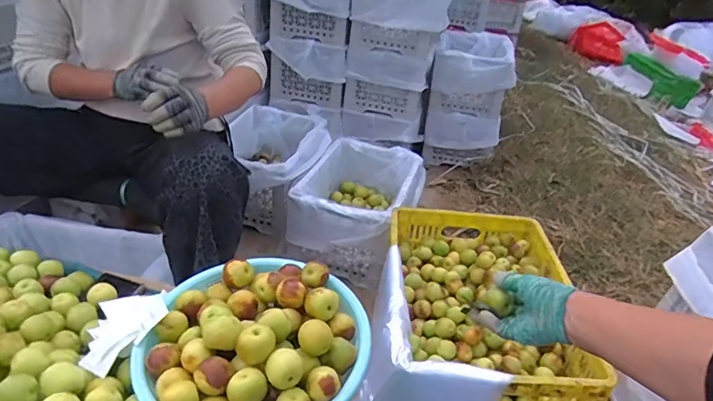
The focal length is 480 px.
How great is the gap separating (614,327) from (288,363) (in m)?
0.322

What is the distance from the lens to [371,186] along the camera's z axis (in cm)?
157.0

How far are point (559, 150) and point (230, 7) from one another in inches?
57.60

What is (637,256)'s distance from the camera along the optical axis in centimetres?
151.8

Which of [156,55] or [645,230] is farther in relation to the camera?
[645,230]

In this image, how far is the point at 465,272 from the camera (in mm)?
1065

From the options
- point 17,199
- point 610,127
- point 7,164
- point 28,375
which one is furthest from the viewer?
point 610,127

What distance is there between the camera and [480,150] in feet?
6.234

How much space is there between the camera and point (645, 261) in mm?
1494

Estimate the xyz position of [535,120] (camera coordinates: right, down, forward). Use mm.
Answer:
(833, -371, 2264)

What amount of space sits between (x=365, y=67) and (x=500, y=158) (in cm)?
65.9

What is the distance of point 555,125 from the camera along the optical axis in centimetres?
230.4

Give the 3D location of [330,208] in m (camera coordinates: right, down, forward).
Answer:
(-0.066, 0.021, 1.208)

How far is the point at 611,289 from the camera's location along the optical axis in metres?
1.351

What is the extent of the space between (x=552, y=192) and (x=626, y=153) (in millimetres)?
845

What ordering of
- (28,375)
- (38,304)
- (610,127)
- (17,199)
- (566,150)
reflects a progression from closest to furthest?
(28,375) < (38,304) < (17,199) < (566,150) < (610,127)

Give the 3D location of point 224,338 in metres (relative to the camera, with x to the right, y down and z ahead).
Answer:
(-0.142, 0.149, 0.516)

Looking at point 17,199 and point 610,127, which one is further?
point 610,127

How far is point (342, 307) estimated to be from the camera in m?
0.621

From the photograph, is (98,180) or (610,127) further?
(610,127)

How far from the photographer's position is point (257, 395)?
488mm

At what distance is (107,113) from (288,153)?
2.366 feet

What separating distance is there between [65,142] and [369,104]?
3.288 ft
